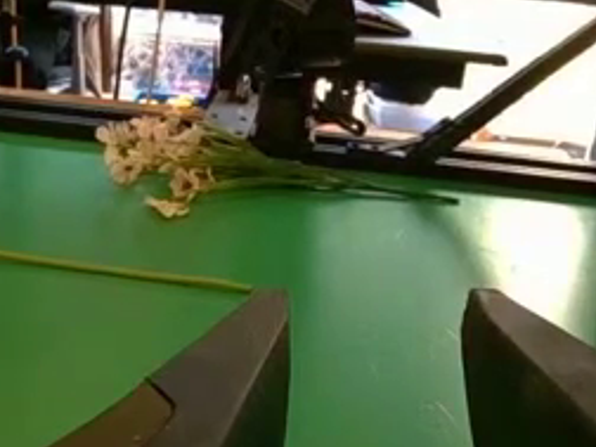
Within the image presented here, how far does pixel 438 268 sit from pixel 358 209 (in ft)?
0.402

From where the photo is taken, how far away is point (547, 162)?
82.9 centimetres

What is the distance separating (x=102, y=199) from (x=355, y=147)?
279 mm

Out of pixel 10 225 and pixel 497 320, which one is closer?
pixel 497 320

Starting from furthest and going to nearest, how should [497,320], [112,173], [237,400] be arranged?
[112,173]
[497,320]
[237,400]

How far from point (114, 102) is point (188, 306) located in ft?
1.353

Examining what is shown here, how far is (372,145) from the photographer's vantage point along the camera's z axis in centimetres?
80.5

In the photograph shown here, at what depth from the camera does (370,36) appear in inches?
47.74

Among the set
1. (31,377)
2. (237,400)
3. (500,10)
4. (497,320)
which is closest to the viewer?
(237,400)

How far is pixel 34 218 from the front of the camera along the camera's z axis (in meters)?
0.586

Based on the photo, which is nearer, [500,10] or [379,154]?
[379,154]

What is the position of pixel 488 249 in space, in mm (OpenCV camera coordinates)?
(159, 21, 637)

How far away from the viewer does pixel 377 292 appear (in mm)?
545

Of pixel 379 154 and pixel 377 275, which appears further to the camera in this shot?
pixel 379 154

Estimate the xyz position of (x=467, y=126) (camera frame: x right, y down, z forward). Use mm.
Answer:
(174, -100, 781)

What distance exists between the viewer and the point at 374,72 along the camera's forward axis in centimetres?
118.7

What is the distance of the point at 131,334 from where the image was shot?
455 millimetres

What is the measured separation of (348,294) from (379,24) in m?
0.836

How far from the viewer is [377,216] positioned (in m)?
0.677

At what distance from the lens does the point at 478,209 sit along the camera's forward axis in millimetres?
727

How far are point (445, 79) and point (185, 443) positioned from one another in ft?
3.899

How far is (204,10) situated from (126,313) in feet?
2.423

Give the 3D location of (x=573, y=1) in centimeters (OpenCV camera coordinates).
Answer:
(127.9, -103.1, 347.5)
